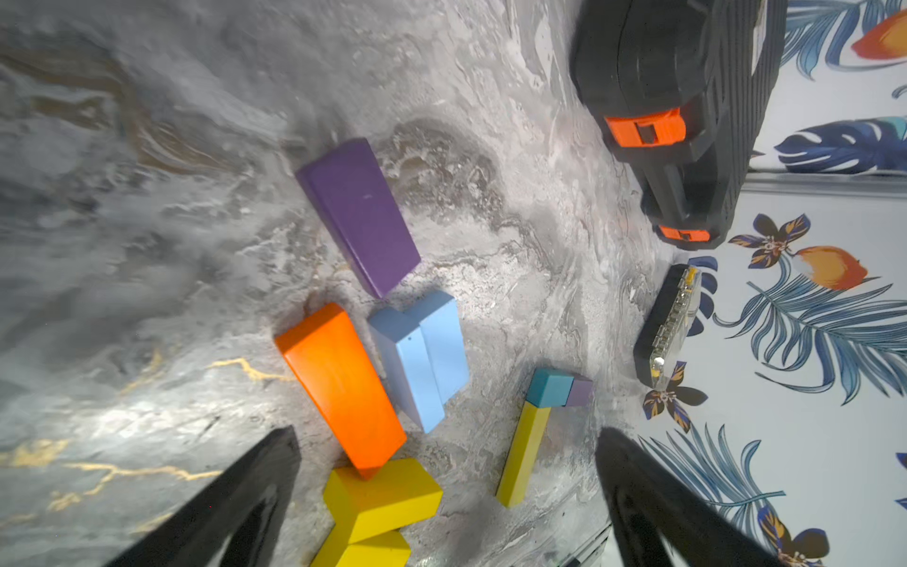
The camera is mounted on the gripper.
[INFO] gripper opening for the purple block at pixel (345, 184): 3.0 centimeters.
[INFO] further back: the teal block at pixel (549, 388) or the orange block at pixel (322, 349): The teal block.
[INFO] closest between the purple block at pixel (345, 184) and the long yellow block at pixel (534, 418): The purple block.
